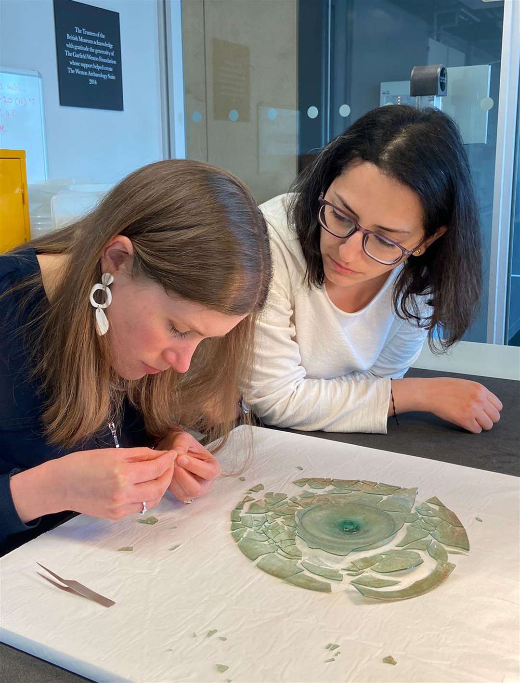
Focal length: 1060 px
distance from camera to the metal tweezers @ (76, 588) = 107.3 centimeters.
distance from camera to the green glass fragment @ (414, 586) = 108.3 centimeters.
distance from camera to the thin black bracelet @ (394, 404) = 154.9 centimeters.
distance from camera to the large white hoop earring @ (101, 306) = 120.3 centimeters.
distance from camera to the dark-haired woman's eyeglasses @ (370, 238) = 151.1 centimeters.
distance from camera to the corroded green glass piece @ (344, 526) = 118.7 centimeters.
